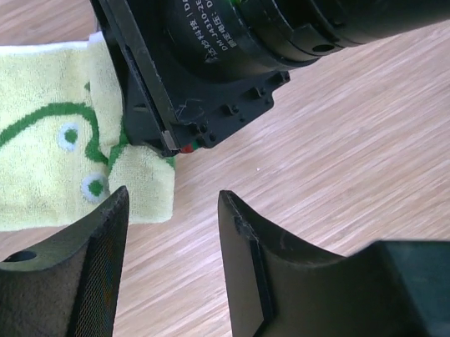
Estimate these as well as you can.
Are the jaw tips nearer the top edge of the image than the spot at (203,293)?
yes
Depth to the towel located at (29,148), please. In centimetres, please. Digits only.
23.5
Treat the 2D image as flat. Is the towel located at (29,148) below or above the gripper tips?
above
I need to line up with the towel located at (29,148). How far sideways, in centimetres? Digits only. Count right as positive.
-10.7
